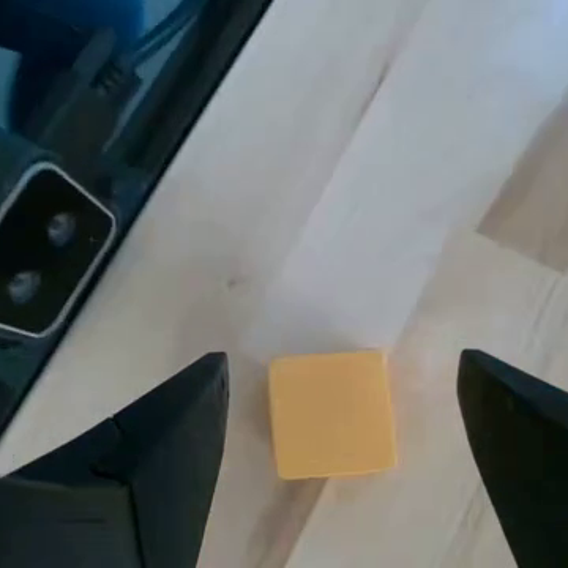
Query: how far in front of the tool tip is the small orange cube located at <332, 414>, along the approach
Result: ~1.2 cm
